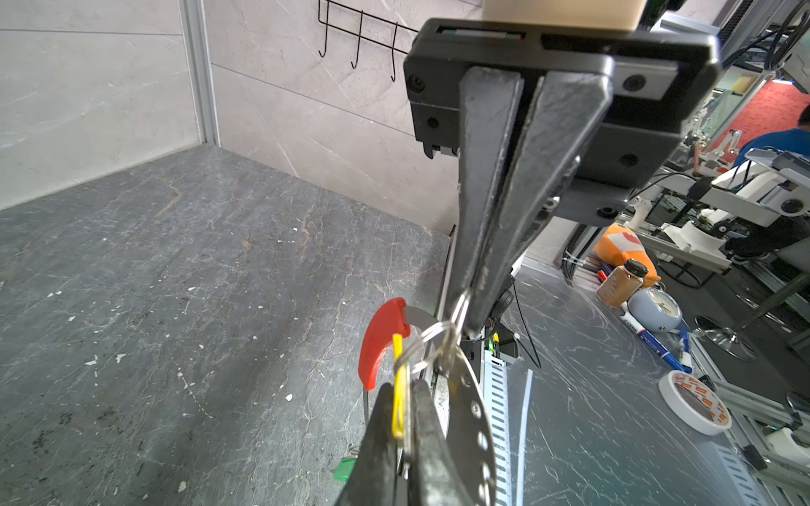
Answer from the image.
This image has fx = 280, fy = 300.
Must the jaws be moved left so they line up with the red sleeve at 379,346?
yes
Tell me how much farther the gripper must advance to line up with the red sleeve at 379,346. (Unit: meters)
roughly 0.046 m
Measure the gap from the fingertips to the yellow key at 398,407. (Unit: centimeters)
roughly 1.9 cm
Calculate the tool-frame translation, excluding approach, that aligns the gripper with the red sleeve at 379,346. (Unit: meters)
0.012 m to the left / 0.023 m down
